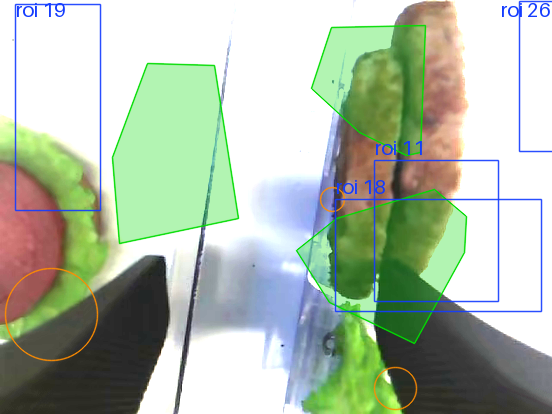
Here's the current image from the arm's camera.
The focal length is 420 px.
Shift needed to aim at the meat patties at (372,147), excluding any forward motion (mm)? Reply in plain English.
Go 26 millimeters to the right and 38 millimeters up.
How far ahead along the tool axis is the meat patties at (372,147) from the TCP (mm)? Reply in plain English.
6 millimeters in the pointing direction.
